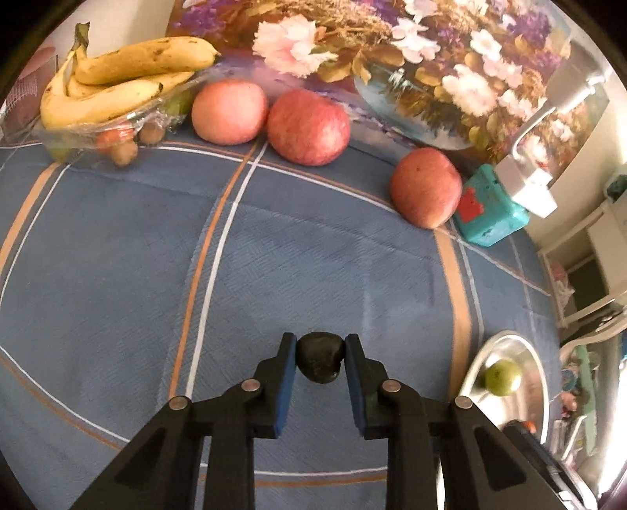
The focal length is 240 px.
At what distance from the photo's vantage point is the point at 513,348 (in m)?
0.184

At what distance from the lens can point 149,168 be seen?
149mm

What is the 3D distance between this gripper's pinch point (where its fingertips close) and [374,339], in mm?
46

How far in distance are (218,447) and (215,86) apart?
0.768 ft

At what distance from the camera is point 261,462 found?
10.3cm

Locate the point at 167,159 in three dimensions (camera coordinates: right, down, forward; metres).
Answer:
(-0.127, -0.098, 0.158)

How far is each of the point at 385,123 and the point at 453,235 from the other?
0.492 feet

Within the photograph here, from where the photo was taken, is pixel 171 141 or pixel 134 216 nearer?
pixel 134 216

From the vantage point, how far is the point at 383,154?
0.257 metres

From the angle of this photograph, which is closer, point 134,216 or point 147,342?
point 147,342

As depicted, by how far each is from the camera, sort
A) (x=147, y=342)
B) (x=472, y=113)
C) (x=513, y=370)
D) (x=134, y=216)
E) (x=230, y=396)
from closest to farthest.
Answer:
1. (x=230, y=396)
2. (x=147, y=342)
3. (x=134, y=216)
4. (x=513, y=370)
5. (x=472, y=113)

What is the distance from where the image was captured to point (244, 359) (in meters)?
0.125

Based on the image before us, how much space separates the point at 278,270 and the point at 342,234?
0.200 feet

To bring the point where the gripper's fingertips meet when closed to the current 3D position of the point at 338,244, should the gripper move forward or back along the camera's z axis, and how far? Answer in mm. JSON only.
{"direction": "forward", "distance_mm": 46}

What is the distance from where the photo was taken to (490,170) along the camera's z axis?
0.210m

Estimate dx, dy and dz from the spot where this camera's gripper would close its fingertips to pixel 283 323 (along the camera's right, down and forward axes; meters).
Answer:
(-0.020, -0.006, 0.010)

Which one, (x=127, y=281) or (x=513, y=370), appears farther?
(x=513, y=370)

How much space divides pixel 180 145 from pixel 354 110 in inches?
7.09

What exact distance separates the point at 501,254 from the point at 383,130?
0.252 metres

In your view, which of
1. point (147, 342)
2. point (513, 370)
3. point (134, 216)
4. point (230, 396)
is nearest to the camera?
point (230, 396)

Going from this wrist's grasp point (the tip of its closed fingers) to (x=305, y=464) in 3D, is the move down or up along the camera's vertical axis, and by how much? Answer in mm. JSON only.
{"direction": "down", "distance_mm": 76}

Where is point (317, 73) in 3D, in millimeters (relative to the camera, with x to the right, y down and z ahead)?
(1, -205, 181)

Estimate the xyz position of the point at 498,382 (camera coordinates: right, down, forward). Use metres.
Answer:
(0.165, 0.098, 0.157)

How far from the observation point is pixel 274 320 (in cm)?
13.9

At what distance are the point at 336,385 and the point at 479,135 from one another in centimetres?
31.8

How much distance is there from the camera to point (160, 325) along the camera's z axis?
0.375 feet

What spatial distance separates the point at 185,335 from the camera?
118 millimetres
